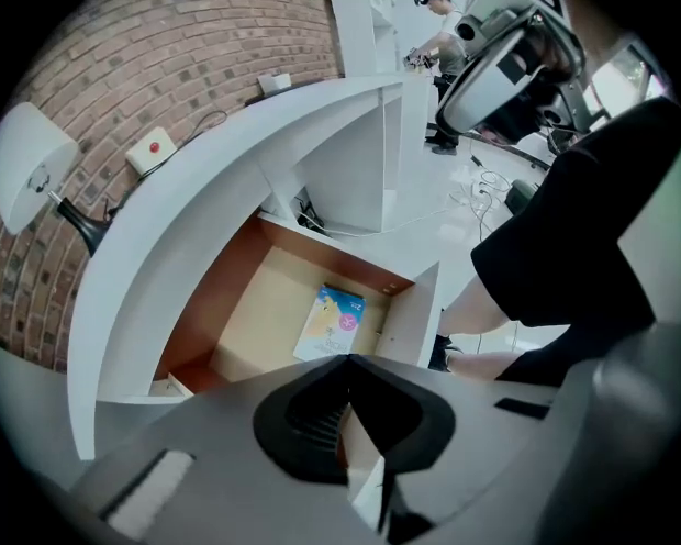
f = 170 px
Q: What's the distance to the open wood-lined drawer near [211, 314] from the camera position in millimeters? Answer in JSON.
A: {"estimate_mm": 219}
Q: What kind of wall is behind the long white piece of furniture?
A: It is a brick wall in reddish-brown tones.
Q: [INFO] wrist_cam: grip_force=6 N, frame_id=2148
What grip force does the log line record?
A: 6 N
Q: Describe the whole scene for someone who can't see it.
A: A dark gripper points down towards an open drawer in a long, white piece of furniture, and a colourful flat package lies inside the drawer. A lamp stands on top, by a brick wall. On the right, a person in dark shorts stands close by, and another person is further back near some equipment and loose cables.
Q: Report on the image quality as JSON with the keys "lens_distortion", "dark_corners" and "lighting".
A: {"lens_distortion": "strong, fisheye-like", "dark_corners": true, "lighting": "bright"}
